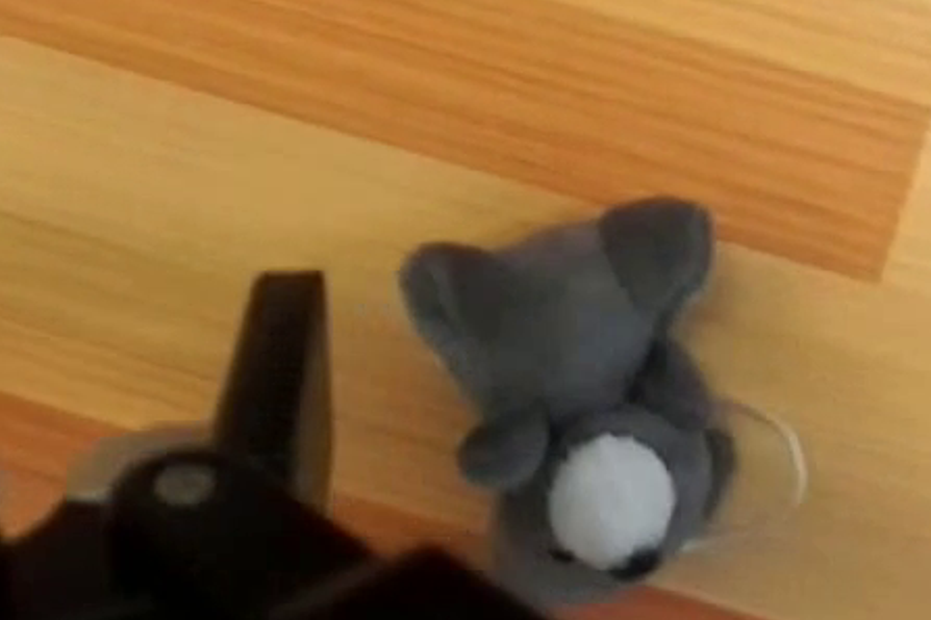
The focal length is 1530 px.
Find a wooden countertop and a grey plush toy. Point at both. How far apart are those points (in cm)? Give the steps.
Wooden countertop: pixel (209, 50), depth ≈ 25.3 cm
Grey plush toy: pixel (550, 331), depth ≈ 23.5 cm
Gap in the image plane ≈ 7.2 cm
Depth gap = 25.3 − 23.5 = 1.8 cm
Distance = √(gap in the image plane² + depth gap²) = √(7.2² + 1.8²) = 7.4 cm
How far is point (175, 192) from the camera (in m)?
0.255
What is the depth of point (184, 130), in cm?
25.4
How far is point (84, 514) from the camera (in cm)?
11.6
